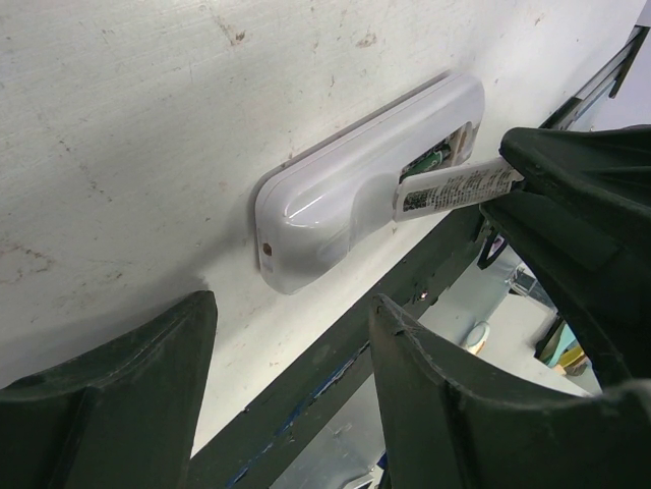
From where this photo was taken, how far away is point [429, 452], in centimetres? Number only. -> 7.4
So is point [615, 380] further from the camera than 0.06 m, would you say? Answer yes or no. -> yes
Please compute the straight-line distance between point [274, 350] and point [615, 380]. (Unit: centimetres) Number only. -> 13.8
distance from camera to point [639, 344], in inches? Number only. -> 5.8
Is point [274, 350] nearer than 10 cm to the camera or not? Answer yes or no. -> no
